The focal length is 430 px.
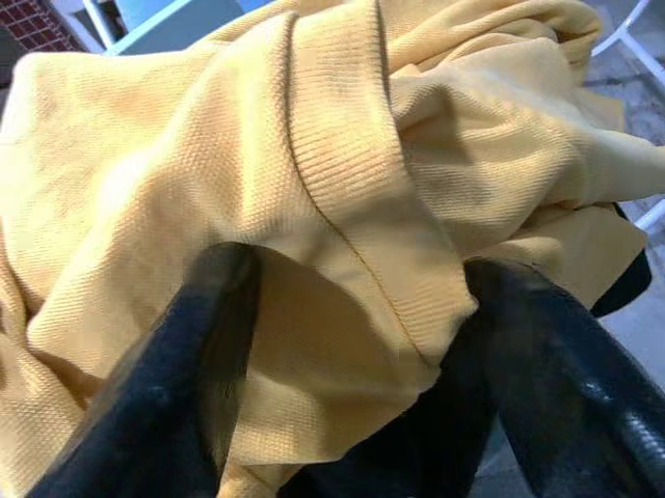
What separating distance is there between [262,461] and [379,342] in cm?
4.5

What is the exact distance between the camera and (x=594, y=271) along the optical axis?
0.512 ft

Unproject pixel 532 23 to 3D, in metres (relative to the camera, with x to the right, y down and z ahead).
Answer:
(0.095, -0.112, 0.197)

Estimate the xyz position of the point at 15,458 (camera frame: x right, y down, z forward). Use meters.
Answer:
(-0.068, 0.043, 0.088)

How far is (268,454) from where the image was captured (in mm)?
107

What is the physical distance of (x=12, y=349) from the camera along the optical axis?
100mm

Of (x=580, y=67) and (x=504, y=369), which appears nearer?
(x=504, y=369)

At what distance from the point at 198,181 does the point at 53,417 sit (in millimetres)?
63

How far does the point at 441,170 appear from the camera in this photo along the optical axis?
127mm

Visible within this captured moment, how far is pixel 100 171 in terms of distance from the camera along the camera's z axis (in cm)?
11.0

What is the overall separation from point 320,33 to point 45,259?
0.089m

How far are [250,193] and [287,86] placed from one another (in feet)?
0.071

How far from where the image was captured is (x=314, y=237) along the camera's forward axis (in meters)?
0.088

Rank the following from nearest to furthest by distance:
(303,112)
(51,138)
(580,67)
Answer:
(303,112) → (51,138) → (580,67)

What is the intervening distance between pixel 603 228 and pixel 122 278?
16.4 centimetres

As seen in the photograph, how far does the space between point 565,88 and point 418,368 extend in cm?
15.2

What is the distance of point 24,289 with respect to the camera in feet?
0.358

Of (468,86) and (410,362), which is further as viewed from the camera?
(468,86)

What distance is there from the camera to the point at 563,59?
185mm

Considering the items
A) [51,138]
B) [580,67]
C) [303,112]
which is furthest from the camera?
[580,67]

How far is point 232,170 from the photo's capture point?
84mm

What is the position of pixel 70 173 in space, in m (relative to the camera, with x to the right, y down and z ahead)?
(-0.071, -0.022, 0.110)
